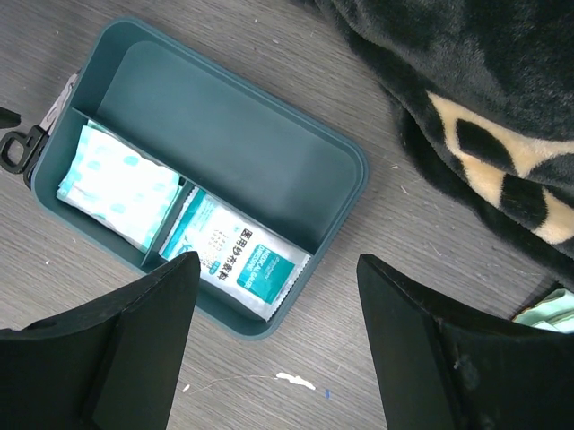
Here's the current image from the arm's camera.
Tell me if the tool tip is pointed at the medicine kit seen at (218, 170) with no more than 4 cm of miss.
no
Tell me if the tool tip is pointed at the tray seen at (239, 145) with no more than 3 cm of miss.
no
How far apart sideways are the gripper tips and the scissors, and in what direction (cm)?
left: 20.4 cm
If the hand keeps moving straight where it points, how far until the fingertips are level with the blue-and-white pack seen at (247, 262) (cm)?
6.1 cm
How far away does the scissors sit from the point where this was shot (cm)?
28.8 cm
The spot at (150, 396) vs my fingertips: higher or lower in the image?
lower
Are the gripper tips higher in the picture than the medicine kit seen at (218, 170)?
no
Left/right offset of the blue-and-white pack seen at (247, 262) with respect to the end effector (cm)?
left: 2.3 cm
